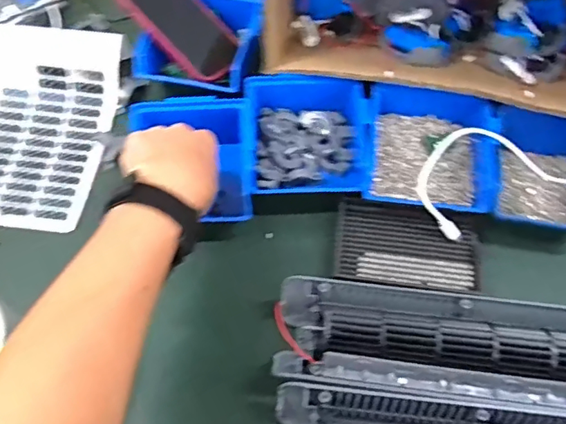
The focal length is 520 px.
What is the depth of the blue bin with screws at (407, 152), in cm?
51.8
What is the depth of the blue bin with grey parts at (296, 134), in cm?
53.5
